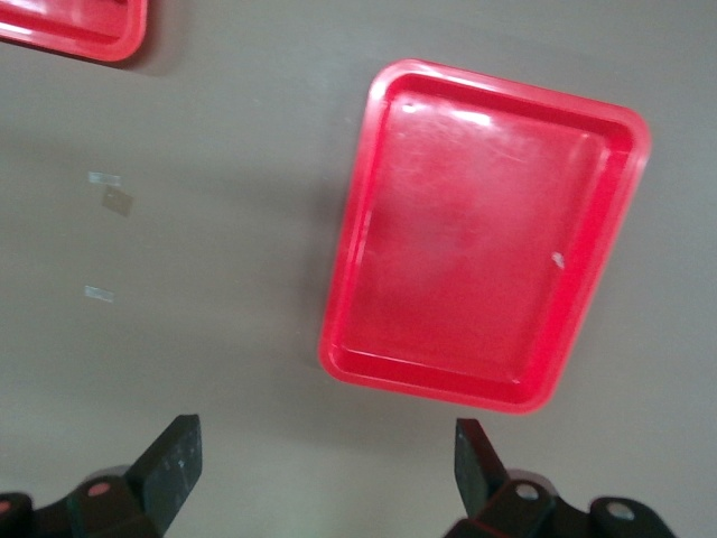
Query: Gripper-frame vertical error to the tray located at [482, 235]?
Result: 0.062 m up
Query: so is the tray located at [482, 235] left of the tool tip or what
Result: no
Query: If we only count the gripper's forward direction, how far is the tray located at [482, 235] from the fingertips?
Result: 0.300 m
